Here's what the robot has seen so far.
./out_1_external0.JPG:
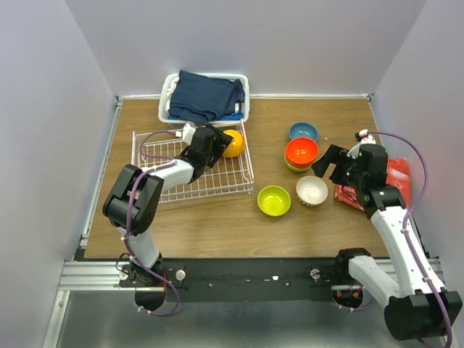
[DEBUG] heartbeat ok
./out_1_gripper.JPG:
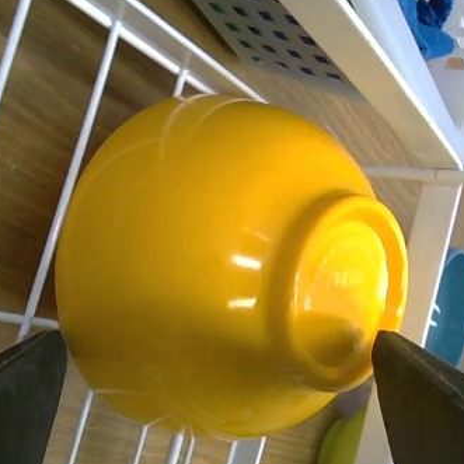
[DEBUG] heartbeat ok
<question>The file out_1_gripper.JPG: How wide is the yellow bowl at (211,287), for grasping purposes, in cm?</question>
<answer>Just about 9.8 cm.</answer>
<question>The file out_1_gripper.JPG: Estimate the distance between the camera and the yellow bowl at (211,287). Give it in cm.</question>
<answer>Approximately 12.7 cm.</answer>
